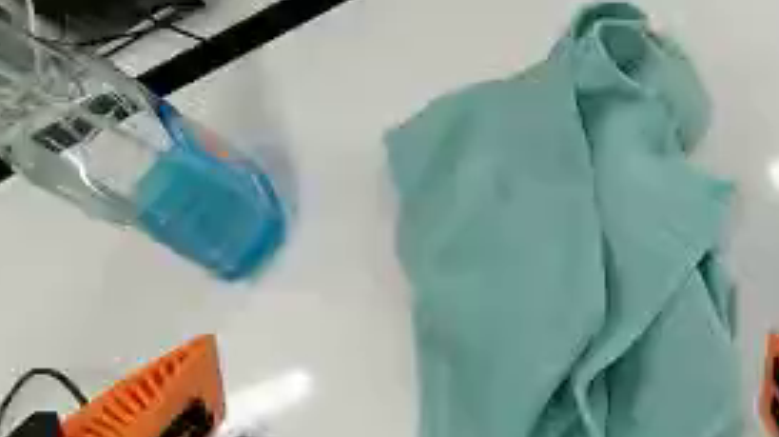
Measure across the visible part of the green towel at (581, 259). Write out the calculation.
Real size ≈ 14.3 cm
Opposite edges: (408, 276), (715, 246)
Size in the image = √((715 − 408)² + (276 − 246)²) = 308 px
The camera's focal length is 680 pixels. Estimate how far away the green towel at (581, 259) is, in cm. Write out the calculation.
Distance = focal length × real size ÷ size in the image = 680 × 14.3 ÷ 308 = 31.6 cm
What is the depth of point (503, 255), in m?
0.314
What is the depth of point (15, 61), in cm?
28.4
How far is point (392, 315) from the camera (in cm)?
36.8
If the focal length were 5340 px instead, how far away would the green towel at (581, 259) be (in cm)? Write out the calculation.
Distance = focal length × real size ÷ size in the image = 5340 × 14.3 ÷ 308 = 247.9 cm
